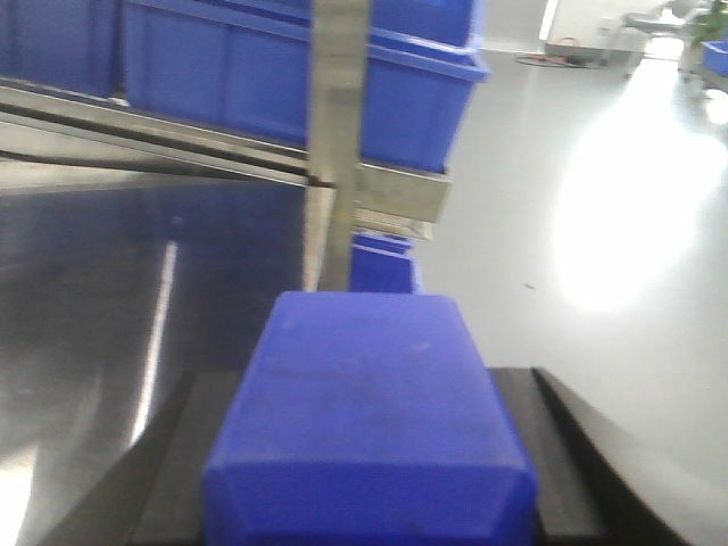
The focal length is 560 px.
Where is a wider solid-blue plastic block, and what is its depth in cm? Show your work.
Location: (367, 432)
Edges: (226, 419), (510, 419)
Span in pixels = 510 - 226 = 284 px
True span ≈ 3.9 cm
Distance from the camera = focal length × true span / span in pixels = 560 × 3.9 / 284 = 7.7 cm
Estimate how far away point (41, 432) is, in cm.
36.6
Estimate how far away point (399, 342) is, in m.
0.098
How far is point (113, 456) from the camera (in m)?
0.354
